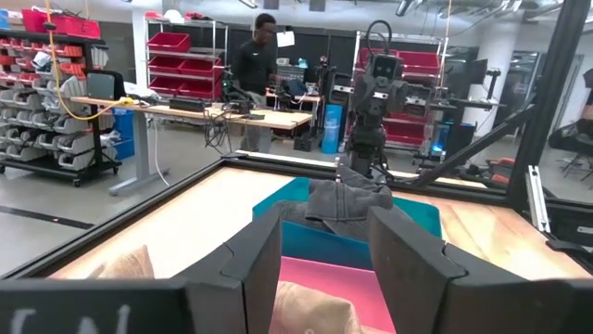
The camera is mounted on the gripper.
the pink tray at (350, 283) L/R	Right.
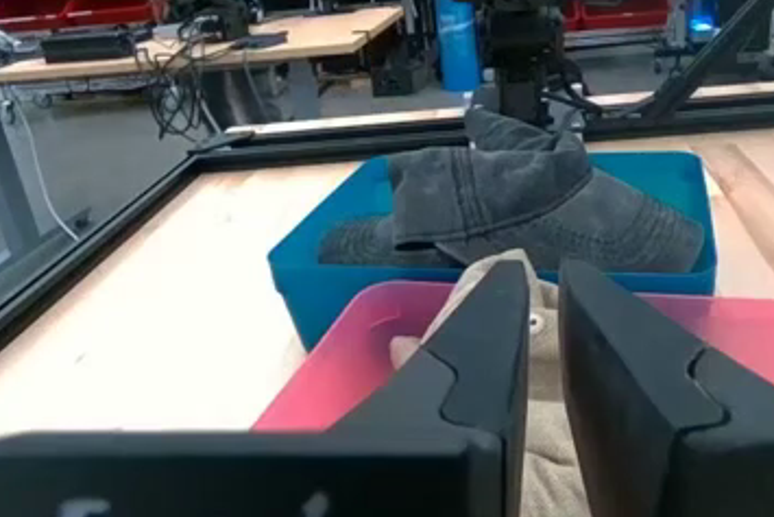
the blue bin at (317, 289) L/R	Left.
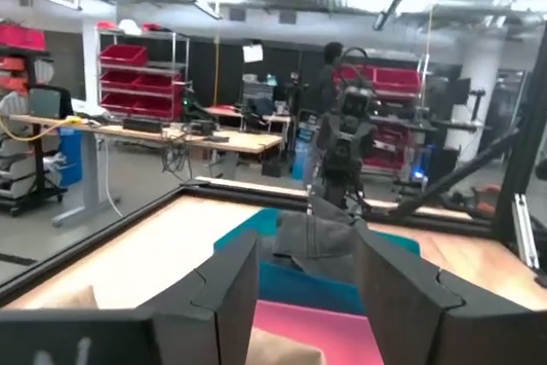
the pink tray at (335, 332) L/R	Right.
